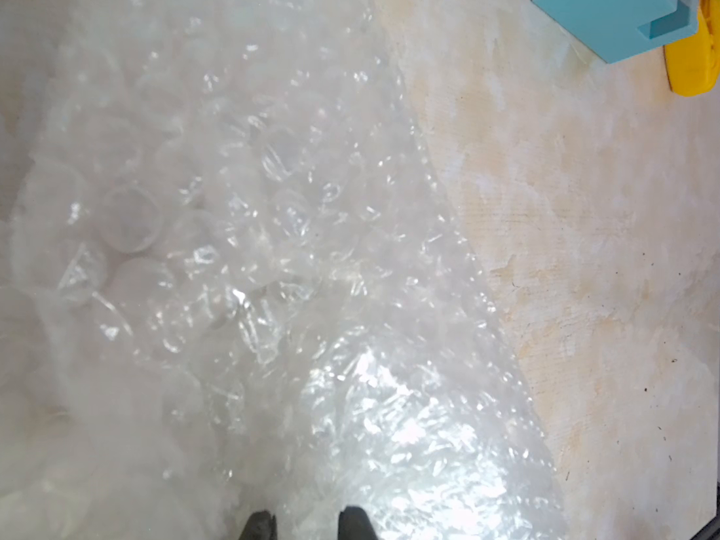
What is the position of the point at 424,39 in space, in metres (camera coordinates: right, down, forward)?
(0.033, -0.119, 0.257)

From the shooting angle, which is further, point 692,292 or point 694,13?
point 692,292

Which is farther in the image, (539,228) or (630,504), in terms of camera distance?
(630,504)

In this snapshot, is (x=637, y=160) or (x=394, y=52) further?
(x=637, y=160)

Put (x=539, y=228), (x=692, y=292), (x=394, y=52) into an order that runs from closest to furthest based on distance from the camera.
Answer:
(x=394, y=52)
(x=539, y=228)
(x=692, y=292)

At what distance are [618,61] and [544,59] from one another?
118mm

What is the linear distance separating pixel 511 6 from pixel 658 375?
357 mm

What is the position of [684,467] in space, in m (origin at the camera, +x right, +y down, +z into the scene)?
(0.345, 0.202, 0.519)

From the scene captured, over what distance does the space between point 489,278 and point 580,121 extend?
0.524ft

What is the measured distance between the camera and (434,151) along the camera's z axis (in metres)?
0.261

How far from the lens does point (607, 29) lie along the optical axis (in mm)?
358

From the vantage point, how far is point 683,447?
515 millimetres

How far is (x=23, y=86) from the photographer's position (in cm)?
13.3

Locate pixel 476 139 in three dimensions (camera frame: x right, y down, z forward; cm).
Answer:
(6.9, -7.4, 28.7)

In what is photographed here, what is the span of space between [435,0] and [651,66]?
0.958ft

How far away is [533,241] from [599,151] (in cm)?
11.7

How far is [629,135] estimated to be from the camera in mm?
424

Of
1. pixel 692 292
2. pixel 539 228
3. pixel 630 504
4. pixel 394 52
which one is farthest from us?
pixel 692 292

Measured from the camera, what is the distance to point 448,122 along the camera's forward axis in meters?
0.270

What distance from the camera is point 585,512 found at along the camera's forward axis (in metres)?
0.378

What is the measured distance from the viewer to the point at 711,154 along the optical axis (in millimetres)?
557

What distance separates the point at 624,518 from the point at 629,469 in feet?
0.133

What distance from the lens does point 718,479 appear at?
0.652 meters
